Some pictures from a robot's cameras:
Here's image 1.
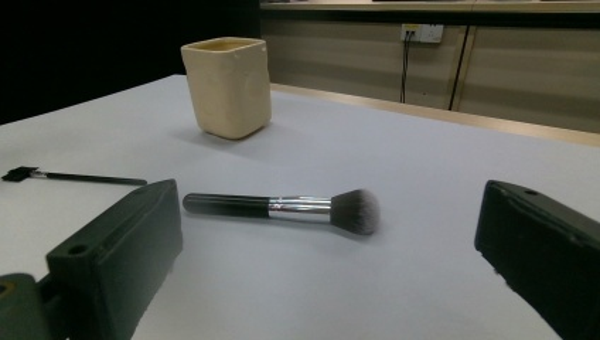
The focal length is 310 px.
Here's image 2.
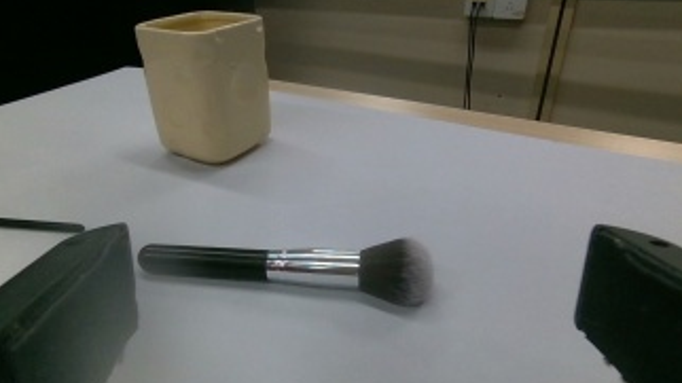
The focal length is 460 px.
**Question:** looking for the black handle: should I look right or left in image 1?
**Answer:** left

